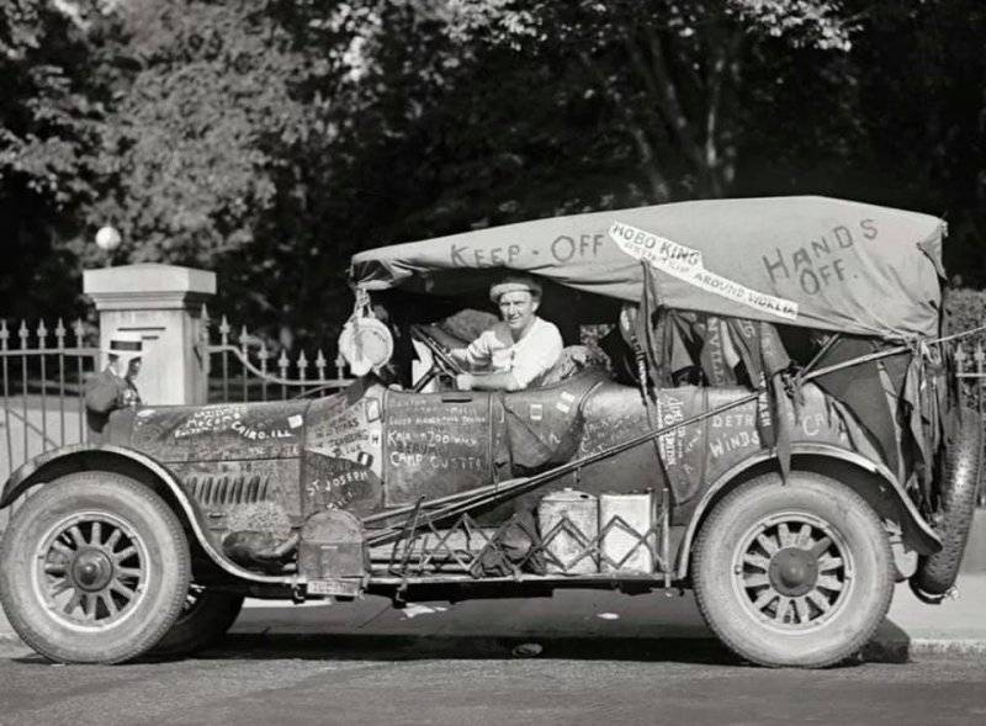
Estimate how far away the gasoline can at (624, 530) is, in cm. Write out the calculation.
Endpoints: (629, 494), (628, 575)
Physical size ~ 38.6 cm
Size in pixels = sqrt((629 - 628)**2 + (575 - 494)**2) = 81 px
Focal length ~ 1660 px
Distance = focal length * physical size / size in pixels = 1660 * 38.6 / 81 = 791.1 cm
